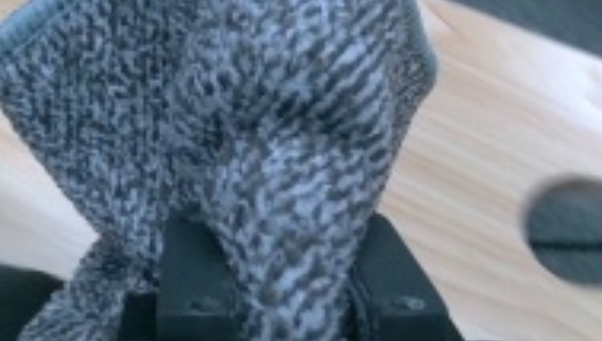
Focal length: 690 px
viewer distance to the surface at (597,62): 0.334 meters
depth difference (the surface at (431,227) farther than the surface at (278,269)): 0.209 meters
nearer item, the surface at (253,43) vs the surface at (495,272): the surface at (253,43)
the surface at (167,87) camera distance: 0.097 meters
the surface at (278,269) distance from the surface at (253,43): 0.029 meters
the surface at (479,294) z distance from camera: 0.277 meters
